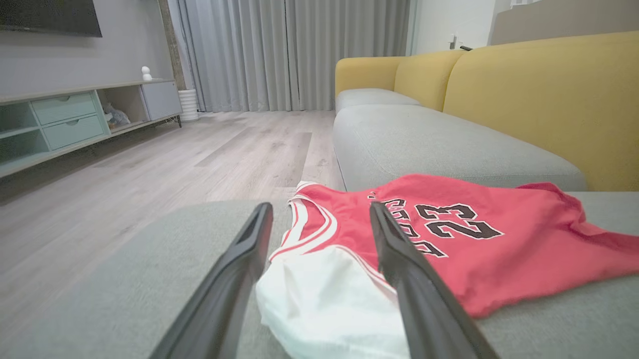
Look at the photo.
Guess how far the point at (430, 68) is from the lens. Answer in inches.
65.3 inches

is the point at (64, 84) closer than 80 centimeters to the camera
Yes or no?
No

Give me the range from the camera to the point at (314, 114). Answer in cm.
317.0 centimeters

